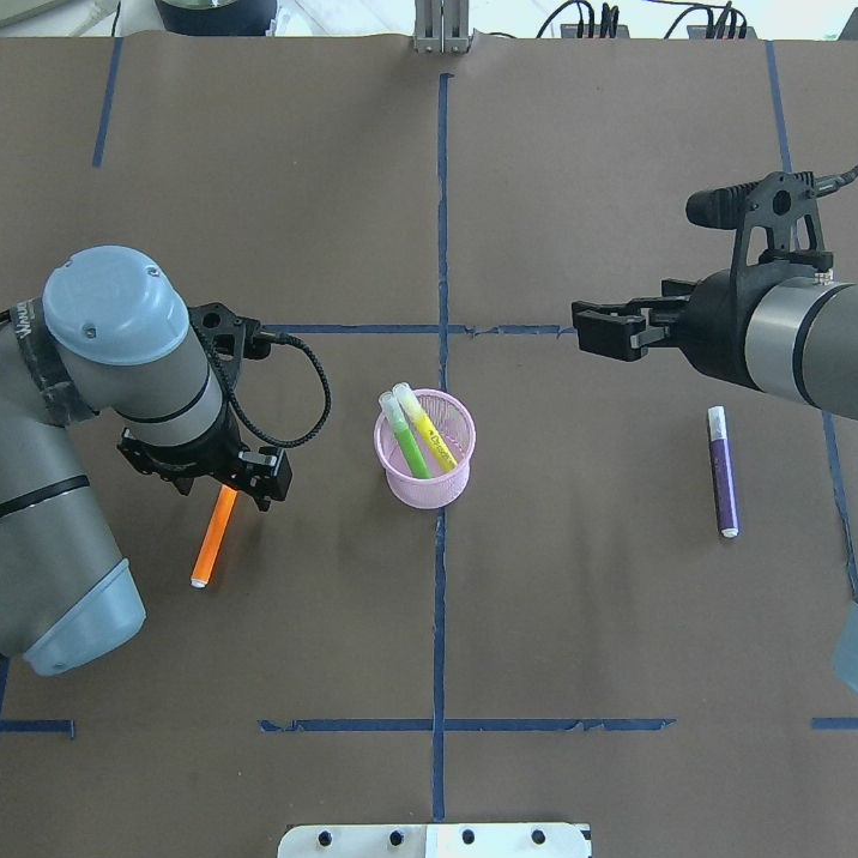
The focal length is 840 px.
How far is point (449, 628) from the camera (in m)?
0.788
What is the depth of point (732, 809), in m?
0.732
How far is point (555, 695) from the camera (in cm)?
76.5
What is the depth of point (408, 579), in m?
0.798
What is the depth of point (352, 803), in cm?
73.4
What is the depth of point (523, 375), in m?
0.886
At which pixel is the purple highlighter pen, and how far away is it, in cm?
(724, 478), 83.3 cm
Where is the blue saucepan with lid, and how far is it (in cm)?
(185, 17), 110.3 cm
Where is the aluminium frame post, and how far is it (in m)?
(442, 26), 0.992 m
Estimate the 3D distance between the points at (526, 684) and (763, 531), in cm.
27.8
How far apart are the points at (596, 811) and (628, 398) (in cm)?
39.5
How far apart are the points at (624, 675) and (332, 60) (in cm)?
78.8
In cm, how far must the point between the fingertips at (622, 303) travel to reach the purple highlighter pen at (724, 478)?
25.1
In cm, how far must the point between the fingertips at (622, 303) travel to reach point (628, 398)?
20.7
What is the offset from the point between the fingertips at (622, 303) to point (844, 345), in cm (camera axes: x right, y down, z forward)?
7.4, 5.7, -23.3
